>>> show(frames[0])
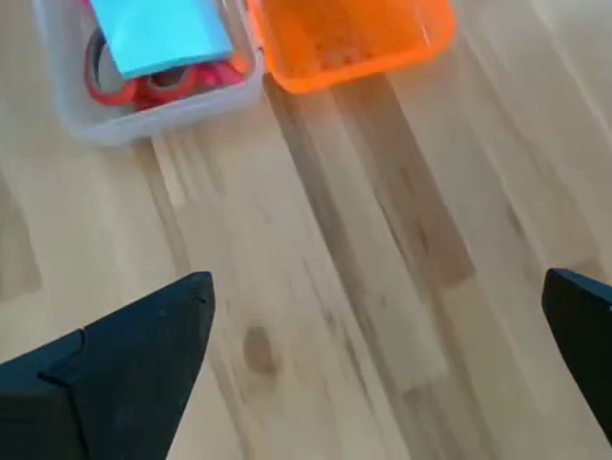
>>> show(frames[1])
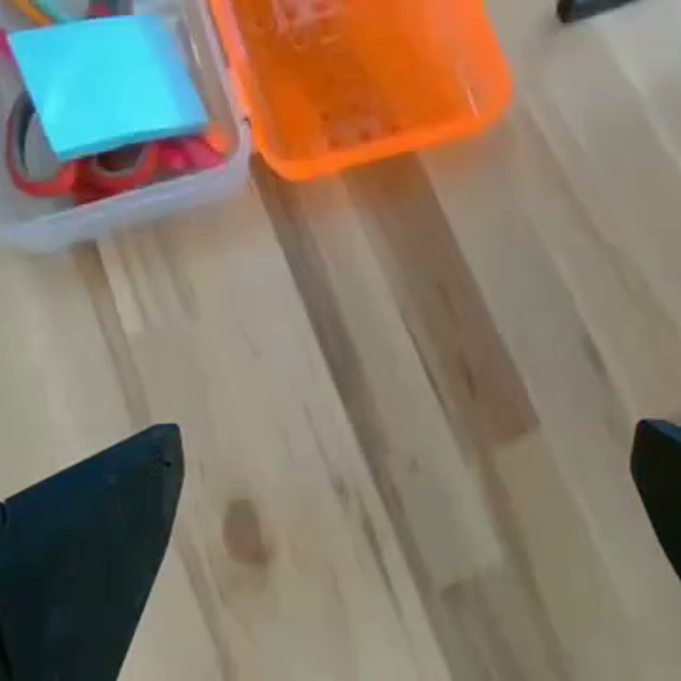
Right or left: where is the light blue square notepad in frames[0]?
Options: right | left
left
